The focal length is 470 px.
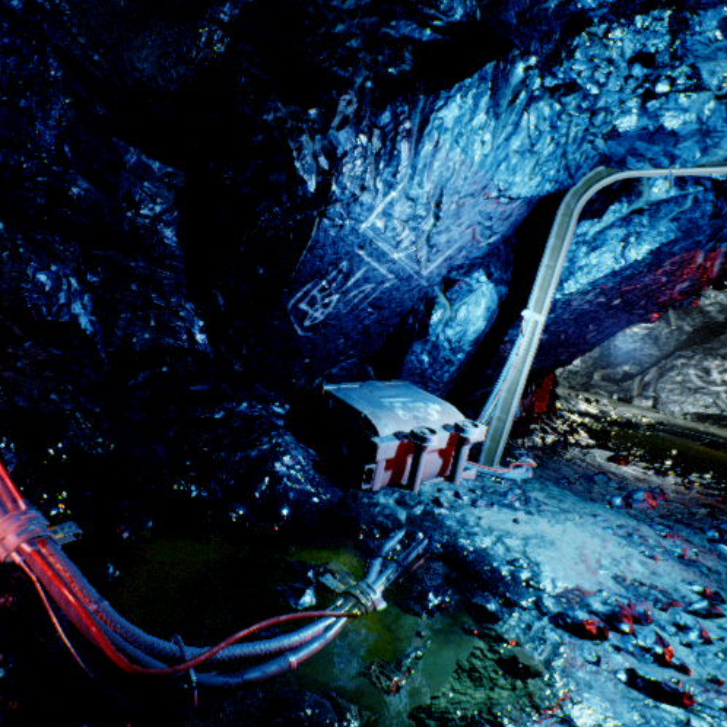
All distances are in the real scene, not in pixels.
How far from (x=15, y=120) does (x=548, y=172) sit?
494 centimetres

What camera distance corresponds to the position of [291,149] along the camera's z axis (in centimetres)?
377

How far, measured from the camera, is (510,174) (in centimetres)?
485

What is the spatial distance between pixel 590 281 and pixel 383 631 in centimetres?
451

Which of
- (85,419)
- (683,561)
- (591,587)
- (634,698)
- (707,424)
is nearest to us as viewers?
(634,698)

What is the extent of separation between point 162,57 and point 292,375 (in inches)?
143

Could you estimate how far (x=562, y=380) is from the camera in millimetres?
19031

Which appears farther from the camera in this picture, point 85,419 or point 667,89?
point 667,89

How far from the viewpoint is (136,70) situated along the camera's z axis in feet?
10.7

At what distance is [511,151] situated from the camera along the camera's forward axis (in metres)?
4.62

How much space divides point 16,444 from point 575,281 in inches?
224

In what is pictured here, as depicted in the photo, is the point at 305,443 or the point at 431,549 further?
the point at 305,443

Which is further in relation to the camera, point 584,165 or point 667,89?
point 584,165

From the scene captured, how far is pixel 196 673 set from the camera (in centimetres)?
208

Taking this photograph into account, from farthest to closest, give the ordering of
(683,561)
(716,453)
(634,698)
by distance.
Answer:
(716,453) > (683,561) > (634,698)

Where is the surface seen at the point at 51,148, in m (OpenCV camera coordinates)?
(-2.64, -1.82, 3.61)

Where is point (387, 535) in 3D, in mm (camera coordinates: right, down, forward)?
(172, 1353, 3901)

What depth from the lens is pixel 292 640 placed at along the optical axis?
2.48m

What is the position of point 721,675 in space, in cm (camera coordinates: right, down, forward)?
(208, 180, 309)

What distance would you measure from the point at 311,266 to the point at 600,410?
542 inches

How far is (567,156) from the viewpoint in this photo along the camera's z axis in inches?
191

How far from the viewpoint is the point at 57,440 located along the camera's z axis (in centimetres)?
332

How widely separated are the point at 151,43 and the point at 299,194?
1634 mm
